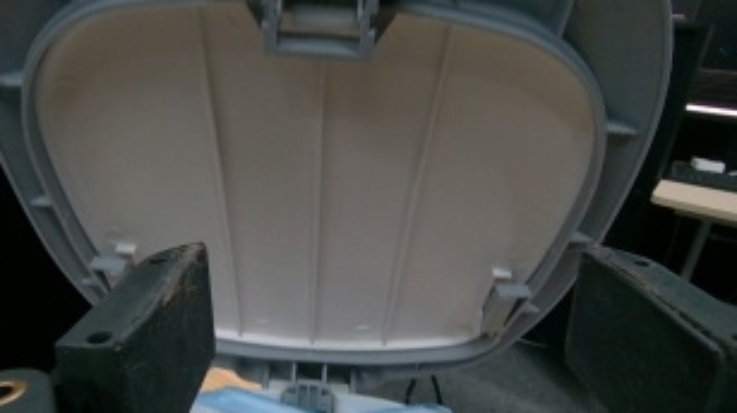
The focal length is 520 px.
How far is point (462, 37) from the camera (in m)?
0.133
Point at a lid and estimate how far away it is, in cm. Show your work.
Location: (375, 128)
Endpoints: (6, 170), (634, 170)
Apparent size = 634 - 6 = 628 px
Actual size ≈ 19.1 cm
Depth = focal length × actual size / apparent size = 520 × 19.1 / 628 = 15.8 cm
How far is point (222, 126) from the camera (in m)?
0.157
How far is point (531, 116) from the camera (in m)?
0.149
